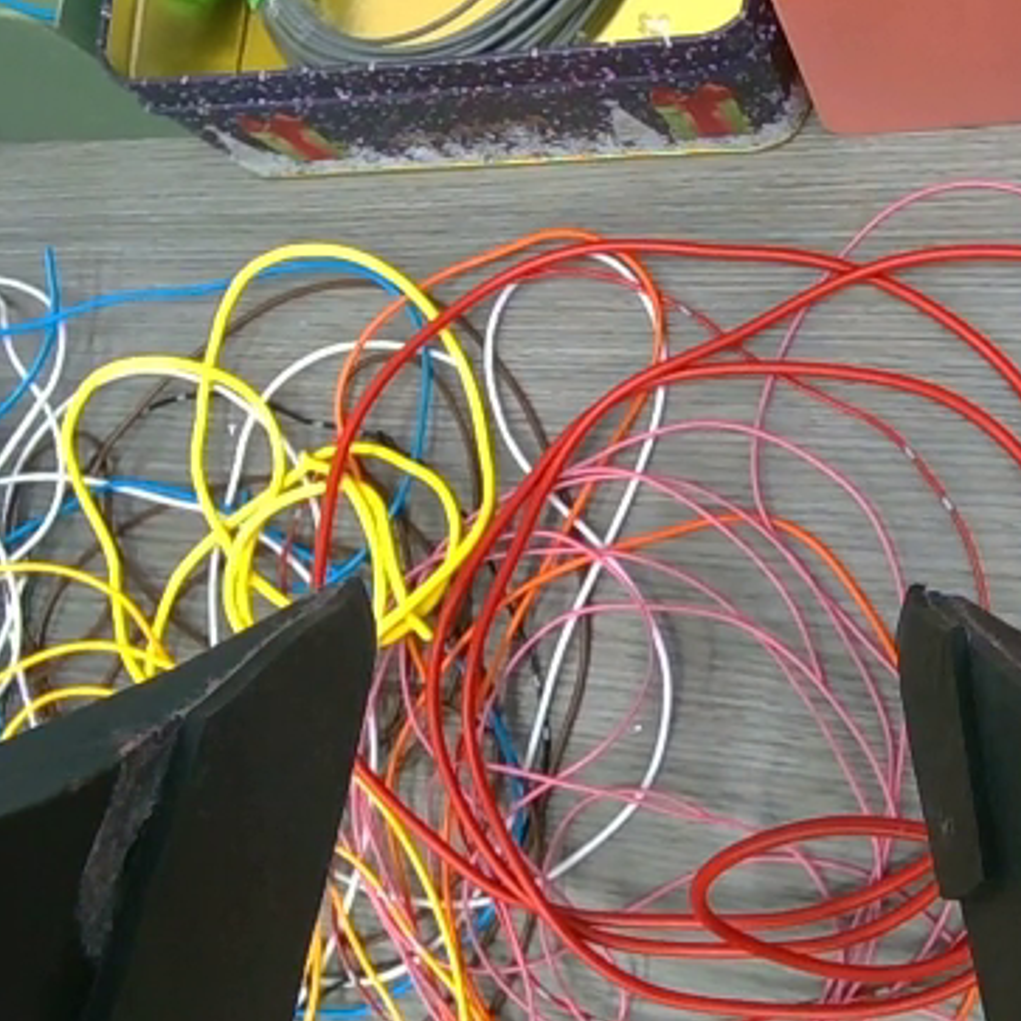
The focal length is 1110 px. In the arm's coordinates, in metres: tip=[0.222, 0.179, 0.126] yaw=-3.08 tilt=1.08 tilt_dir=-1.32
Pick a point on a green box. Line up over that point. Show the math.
Green box: at (23, 85)
Going straight down, the gripper lands at: (801, 652)
Offset right in the picture ≈ -0.208 m
Offset up in the picture ≈ 0.155 m
Picture right, in the arm's axes = (cos(yaw), sin(yaw)) = (cos(-3.08), sin(-3.08)) = (-0.998, -0.062)
Picture up, in the arm's axes = (-sin(yaw), cos(yaw)) = (0.062, -0.998)
Move = offset right × picture right + offset up × picture up = -0.208 × (-0.998, -0.062) + 0.155 × (0.062, -0.998) = (0.217, -0.142) m
Goal = tip + move = (0.222, 0.179) + (0.217, -0.142) = (0.439, 0.037) m
Length of the move = √(0.217² + (-0.142)²) = 0.259 m
Already lined up (within 0.02 m)? 0.259 ≥ 0.02, so no
